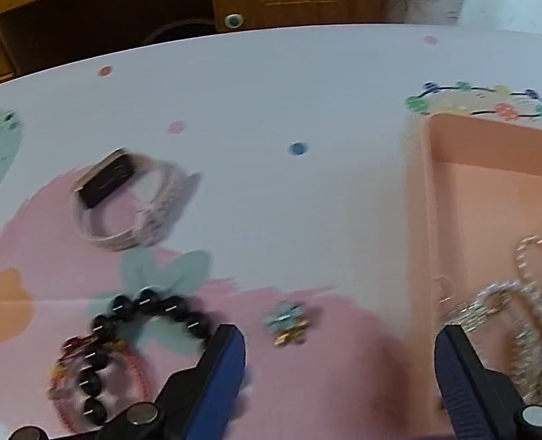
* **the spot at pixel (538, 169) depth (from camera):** 24.3 cm
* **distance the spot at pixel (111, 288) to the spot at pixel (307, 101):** 18.7 cm
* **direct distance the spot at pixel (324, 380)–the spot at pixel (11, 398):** 18.9 cm
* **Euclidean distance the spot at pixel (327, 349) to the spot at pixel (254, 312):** 4.3 cm
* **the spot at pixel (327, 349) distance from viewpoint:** 20.6 cm
